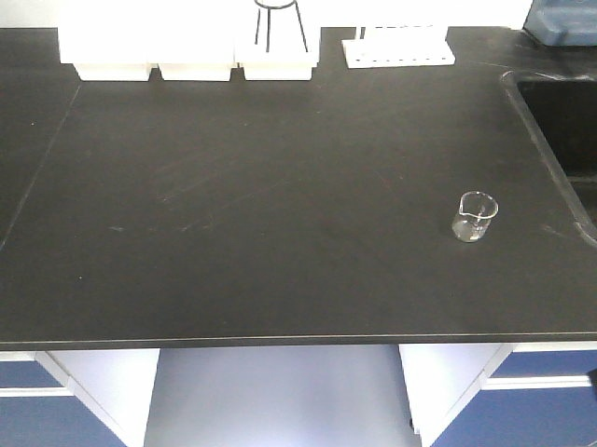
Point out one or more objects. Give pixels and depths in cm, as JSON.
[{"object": "small clear glass beaker", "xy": [466, 229], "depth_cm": 66.4}, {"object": "white test tube rack", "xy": [383, 45], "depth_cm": 93.9}, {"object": "black wire tripod stand", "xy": [268, 19], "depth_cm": 100.4}, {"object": "blue plastic container", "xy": [552, 22], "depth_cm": 95.8}]
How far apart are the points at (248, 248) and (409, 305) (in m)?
0.230
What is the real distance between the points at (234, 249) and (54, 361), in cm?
32.5
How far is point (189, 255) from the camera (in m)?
0.632
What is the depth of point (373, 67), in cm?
93.9
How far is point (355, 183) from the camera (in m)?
0.722
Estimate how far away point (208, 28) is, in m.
0.977
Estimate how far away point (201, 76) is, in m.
0.895
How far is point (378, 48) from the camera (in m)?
0.940
